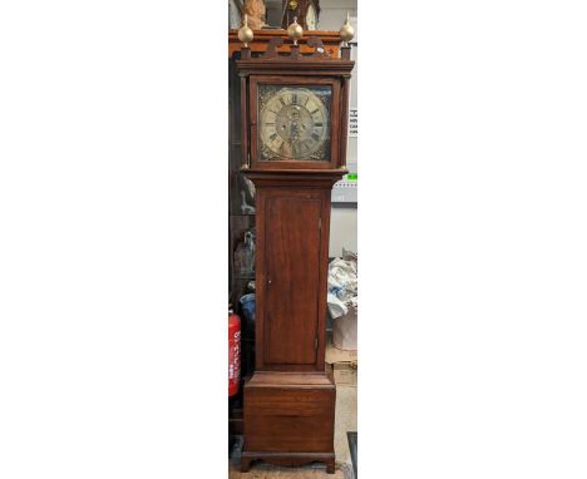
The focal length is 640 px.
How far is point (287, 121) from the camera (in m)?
2.774
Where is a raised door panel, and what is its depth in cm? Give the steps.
Location: (291, 278)
Edges: (290, 364), (292, 192)
Size in the image = sqrt((292 - 290)**2 + (364 - 192)**2) = 172 px
Real size ~ 77.4 cm
Distance = focal length * real size / size in the image = 640 * 77.4 / 172 = 288.0 cm
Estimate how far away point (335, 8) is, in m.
4.140
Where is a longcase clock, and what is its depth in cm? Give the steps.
Location: (290, 243)
Edges: (286, 462), (297, 25)
Size in the image = sqrt((297 - 286)**2 + (462 - 25)**2) = 437 px
Real size ~ 195.2 cm
Distance = focal length * real size / size in the image = 640 * 195.2 / 437 = 285.9 cm
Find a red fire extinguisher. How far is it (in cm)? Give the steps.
Location: (233, 352)
Edges: (232, 395), (233, 311)
Size in the image = sqrt((233 - 232)**2 + (395 - 311)**2) = 84 px
Real size ~ 40.4 cm
Distance = focal length * real size / size in the image = 640 * 40.4 / 84 = 307.8 cm
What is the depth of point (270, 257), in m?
2.857
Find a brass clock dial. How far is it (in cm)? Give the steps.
Location: (295, 123)
Edges: (291, 87), (299, 159)
Size in the image = sqrt((299 - 291)**2 + (159 - 87)**2) = 72 px
Real size ~ 31.9 cm
Distance = focal length * real size / size in the image = 640 * 31.9 / 72 = 283.6 cm
